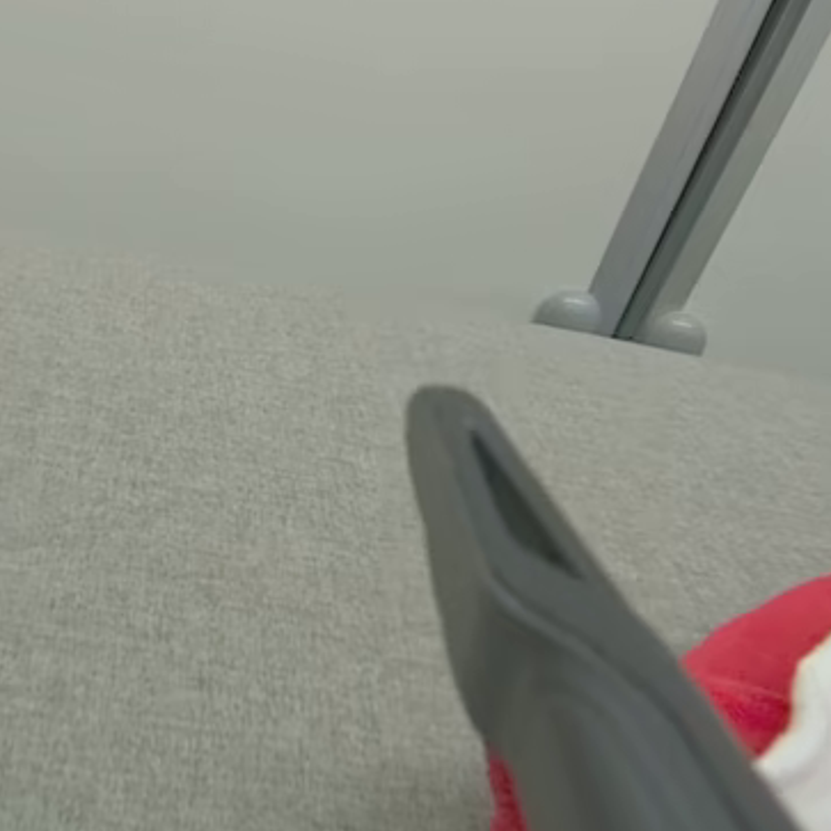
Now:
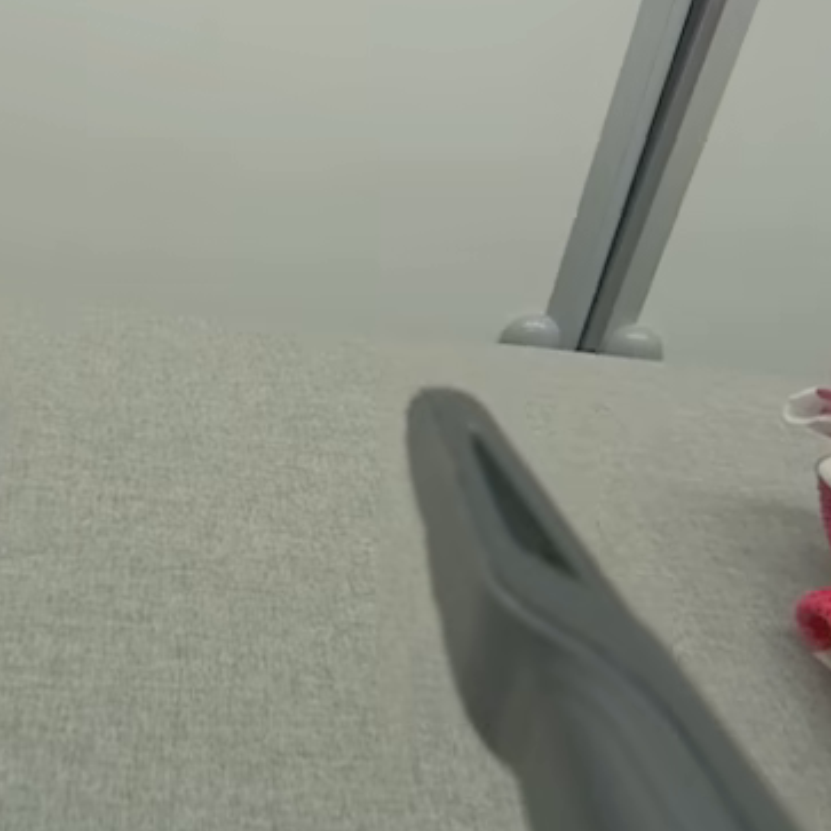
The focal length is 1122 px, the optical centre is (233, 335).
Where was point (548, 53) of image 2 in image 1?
[626, 10]
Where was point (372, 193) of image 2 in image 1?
[418, 144]
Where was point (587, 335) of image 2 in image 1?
[627, 318]
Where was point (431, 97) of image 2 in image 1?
[494, 46]
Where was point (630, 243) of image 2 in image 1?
[686, 223]
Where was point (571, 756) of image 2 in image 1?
on the gripper
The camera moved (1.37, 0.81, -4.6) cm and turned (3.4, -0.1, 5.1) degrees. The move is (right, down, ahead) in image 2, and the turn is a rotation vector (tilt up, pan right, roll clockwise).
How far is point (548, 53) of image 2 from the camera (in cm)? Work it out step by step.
Match in image 1: (626, 10)
Lens distortion: small
Corrected for the turn = (626, 10) rotated by (-3.4, 0.1, -5.1) degrees = (595, 48)
Parallax in x = 595 − 548 = 47 px
Pixels from centre = 595 − 233 = 362 px
Depth = (focal length × move right − pixels from centre × move ahead) / parallax = (1122 × 1.37 − 362 × (-4.6)) / 47 = (1537.14 − (-1665.2)) / 47 = 3202.34 / 47 = 68.1 cm
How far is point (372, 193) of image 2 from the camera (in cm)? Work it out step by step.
Match in image 1: (418, 144)
Lens distortion: small
Corrected for the turn = (418, 144) rotated by (-3.4, 0.1, -5.1) degrees = (404, 196)
Parallax in x = 404 − 372 = 32 px
Pixels from centre = 404 − 233 = 171 px
Depth = (focal length × move right − pixels from centre × move ahead) / parallax = (1122 × 1.37 − 171 × (-4.6)) / 32 = (1537.14 − (-786.6)) / 32 = 2323.74 / 32 = 72.6 cm
